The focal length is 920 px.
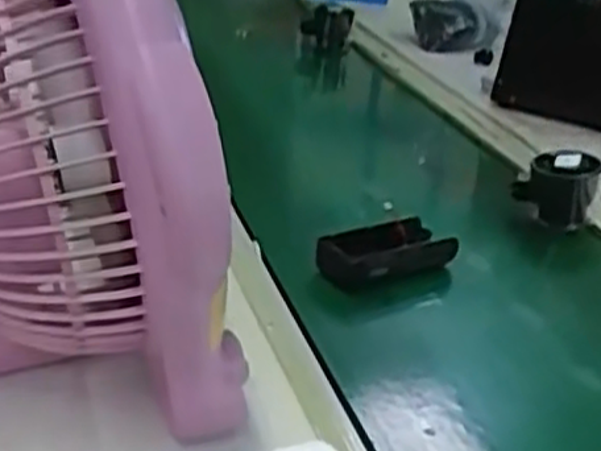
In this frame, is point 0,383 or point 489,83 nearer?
point 0,383

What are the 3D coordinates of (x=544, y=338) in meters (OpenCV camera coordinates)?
(0.203, 0.094, 0.784)

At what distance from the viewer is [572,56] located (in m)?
1.072

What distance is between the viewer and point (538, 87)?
3.587 feet

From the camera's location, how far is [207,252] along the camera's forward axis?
1.389 ft

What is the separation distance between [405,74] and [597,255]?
0.507 meters

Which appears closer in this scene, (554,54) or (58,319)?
(58,319)

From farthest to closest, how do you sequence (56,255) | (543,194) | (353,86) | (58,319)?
(353,86), (543,194), (58,319), (56,255)

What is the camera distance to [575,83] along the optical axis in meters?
1.074

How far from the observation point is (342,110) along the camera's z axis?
4.923 feet

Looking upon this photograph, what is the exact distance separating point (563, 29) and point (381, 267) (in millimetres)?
510

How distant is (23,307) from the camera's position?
42.8cm

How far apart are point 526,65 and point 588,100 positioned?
0.082 meters

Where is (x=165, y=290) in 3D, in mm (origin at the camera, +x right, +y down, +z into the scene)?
(-63, 31, 429)

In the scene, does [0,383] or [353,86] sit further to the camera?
[353,86]

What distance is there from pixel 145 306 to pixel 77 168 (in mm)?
78

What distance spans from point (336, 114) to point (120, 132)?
1.128 m

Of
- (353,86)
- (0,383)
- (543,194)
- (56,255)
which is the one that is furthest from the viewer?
(353,86)

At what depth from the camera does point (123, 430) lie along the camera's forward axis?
1.626 ft

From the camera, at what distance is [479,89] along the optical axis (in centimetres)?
121.6

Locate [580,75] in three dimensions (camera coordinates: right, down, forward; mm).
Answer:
(314, -167, 1071)

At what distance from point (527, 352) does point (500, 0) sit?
761mm

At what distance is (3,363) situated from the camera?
0.509 m
